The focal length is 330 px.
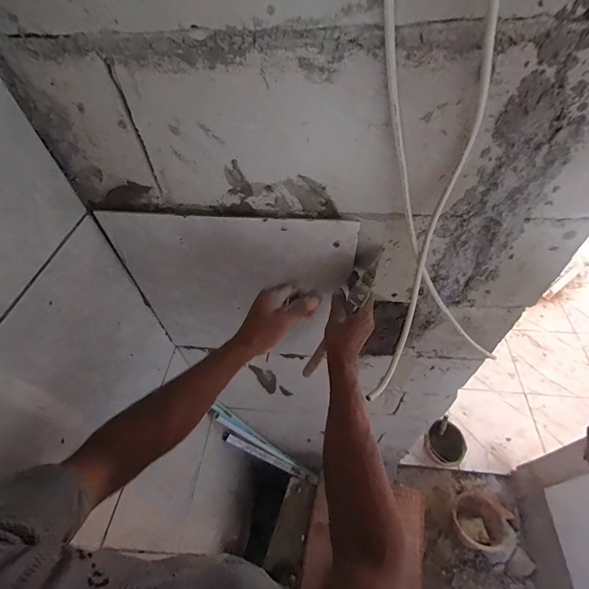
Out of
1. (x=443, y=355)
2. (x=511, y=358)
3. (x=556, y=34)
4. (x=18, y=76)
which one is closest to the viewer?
(x=556, y=34)

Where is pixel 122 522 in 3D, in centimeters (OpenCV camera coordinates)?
(-31.5, 41.8, 60.1)

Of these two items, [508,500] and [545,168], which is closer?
[545,168]

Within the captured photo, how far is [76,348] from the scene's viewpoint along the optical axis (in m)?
0.494

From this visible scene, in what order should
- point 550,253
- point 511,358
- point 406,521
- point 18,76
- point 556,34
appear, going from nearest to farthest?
point 556,34, point 18,76, point 550,253, point 406,521, point 511,358

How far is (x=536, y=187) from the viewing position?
407 millimetres

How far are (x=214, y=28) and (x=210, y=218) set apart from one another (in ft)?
0.741

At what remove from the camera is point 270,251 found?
51.6cm

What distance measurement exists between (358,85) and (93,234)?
0.437 meters

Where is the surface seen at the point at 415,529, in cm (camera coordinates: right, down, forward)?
(44.5, 86.6, 120.9)

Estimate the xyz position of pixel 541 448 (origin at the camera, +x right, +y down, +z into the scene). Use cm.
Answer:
(148.4, 92.6, 197.4)

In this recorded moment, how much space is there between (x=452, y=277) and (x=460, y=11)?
1.163ft

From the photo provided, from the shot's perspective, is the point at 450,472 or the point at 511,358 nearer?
the point at 450,472

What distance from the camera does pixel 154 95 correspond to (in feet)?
1.244

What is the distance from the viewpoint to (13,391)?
40.2 cm

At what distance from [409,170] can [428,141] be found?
3.8 cm

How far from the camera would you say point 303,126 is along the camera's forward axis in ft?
1.278

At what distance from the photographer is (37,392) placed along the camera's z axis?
0.434 meters

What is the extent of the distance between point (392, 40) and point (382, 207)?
193mm

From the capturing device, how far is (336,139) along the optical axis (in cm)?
39.6

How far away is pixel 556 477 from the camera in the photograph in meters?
1.542

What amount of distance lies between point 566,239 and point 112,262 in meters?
0.704
